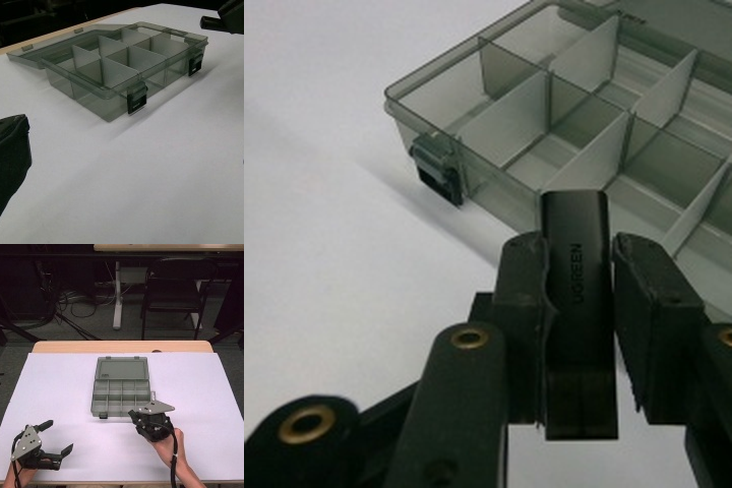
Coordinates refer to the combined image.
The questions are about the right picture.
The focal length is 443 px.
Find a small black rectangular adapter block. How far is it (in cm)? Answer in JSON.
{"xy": [576, 305], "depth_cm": 8.8}
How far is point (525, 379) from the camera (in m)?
0.076
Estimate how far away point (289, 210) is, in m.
0.219
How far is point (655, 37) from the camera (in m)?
0.238
